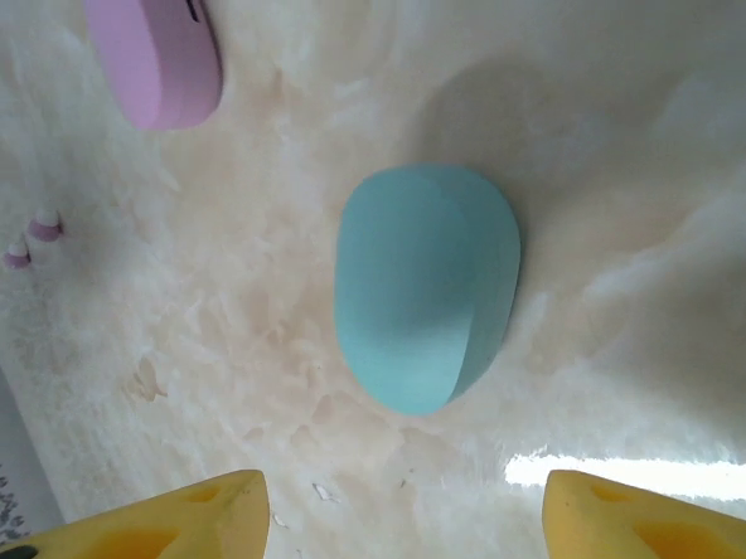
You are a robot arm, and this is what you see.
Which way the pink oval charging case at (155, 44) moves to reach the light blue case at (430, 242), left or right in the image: right.
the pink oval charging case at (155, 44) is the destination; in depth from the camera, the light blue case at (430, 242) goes farther
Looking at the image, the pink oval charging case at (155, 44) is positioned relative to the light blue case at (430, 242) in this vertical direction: up.
